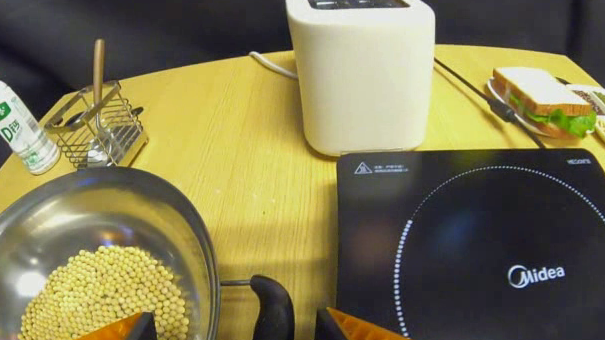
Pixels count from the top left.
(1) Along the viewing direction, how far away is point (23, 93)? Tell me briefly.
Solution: The camera depth at point (23, 93) is 0.568 m.
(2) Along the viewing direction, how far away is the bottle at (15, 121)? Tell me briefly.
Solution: The camera depth at the bottle at (15, 121) is 0.313 m.
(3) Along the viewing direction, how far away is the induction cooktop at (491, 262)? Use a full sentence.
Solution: The camera depth at the induction cooktop at (491, 262) is 0.179 m.
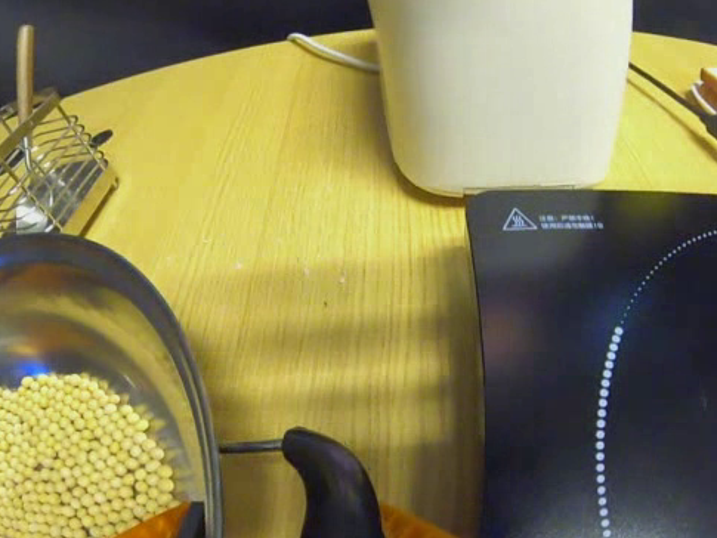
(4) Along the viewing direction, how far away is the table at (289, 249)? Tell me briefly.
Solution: The camera depth at the table at (289, 249) is 0.263 m.
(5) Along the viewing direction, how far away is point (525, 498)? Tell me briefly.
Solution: The camera depth at point (525, 498) is 0.119 m.
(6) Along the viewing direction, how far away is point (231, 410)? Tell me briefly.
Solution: The camera depth at point (231, 410) is 0.200 m.
